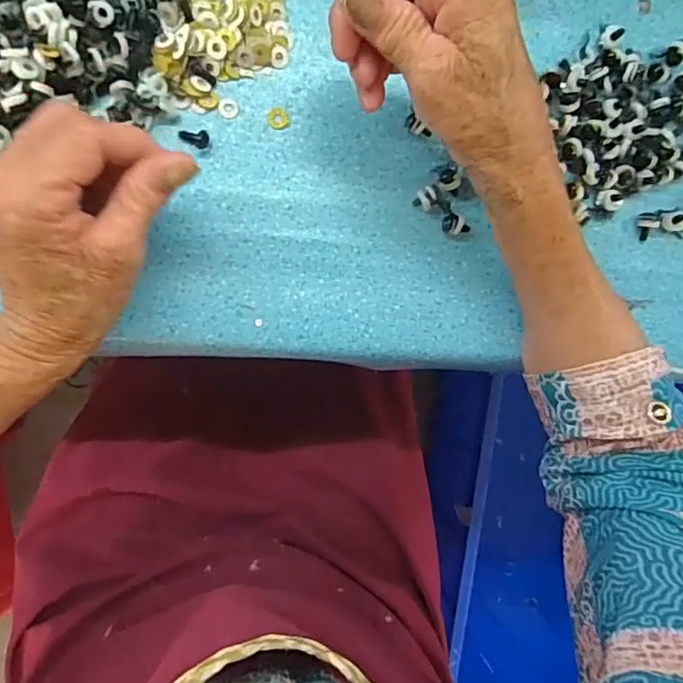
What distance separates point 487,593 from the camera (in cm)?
95.1

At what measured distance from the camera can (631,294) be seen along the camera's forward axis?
36.7 cm

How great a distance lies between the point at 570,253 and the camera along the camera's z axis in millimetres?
286

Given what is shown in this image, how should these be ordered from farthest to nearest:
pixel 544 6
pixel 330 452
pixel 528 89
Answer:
pixel 330 452 → pixel 544 6 → pixel 528 89

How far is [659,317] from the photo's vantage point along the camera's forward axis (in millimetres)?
371

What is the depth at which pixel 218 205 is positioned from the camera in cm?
32.3

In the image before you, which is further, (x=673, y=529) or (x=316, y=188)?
(x=316, y=188)

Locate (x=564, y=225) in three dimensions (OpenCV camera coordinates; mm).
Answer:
(110, -57, 277)

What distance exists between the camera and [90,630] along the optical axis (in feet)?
1.325

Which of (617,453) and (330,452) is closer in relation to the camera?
(617,453)

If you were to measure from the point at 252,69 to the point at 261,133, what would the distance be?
1.44 inches

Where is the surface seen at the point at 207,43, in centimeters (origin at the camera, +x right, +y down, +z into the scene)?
(-7.4, -16.5, 31.0)

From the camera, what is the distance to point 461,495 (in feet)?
2.921

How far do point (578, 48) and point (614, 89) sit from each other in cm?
3.4

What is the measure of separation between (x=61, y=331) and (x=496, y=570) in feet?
2.900

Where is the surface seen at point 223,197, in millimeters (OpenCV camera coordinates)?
(-68, -83, 324)

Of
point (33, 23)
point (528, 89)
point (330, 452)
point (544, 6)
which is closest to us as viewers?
point (528, 89)

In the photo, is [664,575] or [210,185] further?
[210,185]

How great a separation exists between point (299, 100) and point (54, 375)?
0.670 feet

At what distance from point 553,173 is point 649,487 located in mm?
172

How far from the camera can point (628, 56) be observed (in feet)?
1.147

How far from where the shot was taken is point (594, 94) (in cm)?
35.1

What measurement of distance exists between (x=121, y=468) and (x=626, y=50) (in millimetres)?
464
